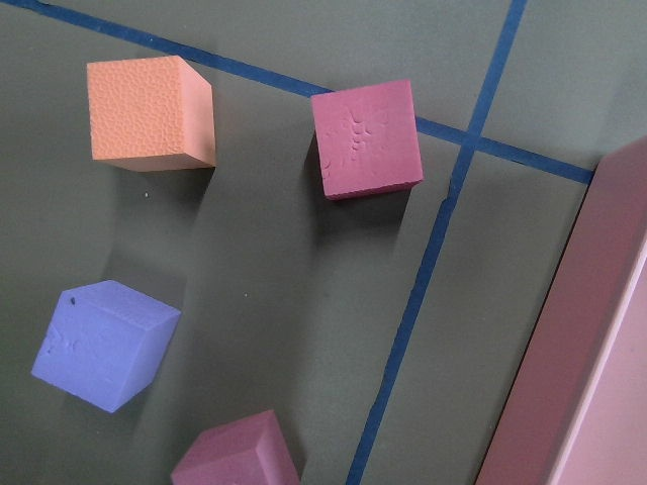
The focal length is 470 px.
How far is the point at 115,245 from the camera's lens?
353 mm

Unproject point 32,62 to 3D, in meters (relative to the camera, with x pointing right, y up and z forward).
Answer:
(-0.221, 0.136, 0.353)

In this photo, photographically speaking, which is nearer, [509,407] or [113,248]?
[509,407]

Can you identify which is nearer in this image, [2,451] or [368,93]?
[368,93]

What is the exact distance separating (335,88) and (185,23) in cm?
12.1

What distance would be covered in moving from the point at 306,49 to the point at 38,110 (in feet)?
0.68

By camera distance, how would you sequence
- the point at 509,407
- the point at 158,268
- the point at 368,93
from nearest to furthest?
the point at 368,93 → the point at 509,407 → the point at 158,268

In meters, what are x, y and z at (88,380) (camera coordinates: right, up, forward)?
(-0.150, -0.089, 0.297)

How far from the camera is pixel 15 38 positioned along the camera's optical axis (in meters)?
0.35

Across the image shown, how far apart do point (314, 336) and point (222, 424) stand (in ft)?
0.32

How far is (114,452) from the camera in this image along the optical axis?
35.9cm

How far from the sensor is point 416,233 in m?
0.34

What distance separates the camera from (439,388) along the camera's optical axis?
1.112ft

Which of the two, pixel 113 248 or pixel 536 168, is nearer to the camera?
pixel 536 168

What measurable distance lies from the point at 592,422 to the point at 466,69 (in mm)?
266

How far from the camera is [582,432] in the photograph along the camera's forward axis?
1.085ft

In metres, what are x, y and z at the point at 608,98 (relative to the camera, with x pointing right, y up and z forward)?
(0.197, 0.099, 0.323)

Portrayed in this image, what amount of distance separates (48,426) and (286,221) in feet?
0.81

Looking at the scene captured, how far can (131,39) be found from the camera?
1.138 feet

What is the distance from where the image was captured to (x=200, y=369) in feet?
1.15

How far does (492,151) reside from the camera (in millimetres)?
330

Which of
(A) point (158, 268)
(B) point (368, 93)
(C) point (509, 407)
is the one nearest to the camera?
(B) point (368, 93)

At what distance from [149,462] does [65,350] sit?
12.1 cm
